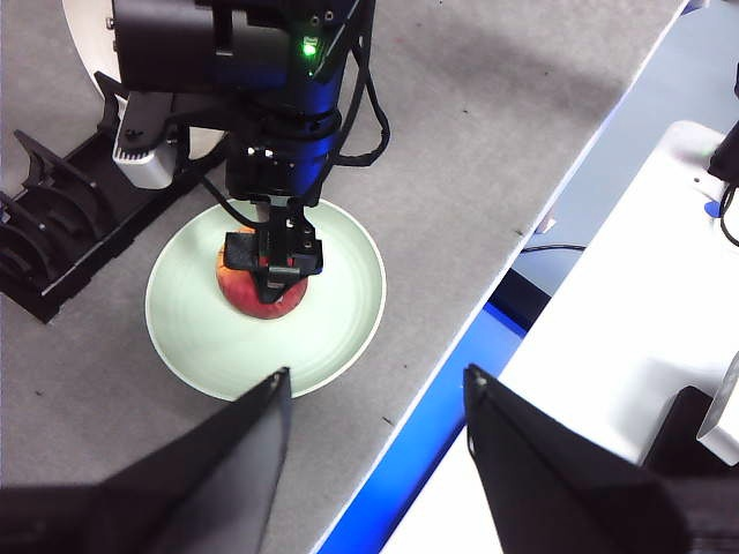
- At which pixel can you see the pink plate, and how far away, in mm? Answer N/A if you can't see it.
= N/A
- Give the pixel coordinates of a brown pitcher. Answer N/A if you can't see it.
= N/A
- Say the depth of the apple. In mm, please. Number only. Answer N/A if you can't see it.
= 405
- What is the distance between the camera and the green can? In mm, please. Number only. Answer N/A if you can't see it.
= N/A
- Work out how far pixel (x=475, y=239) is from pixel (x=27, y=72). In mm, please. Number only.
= 537
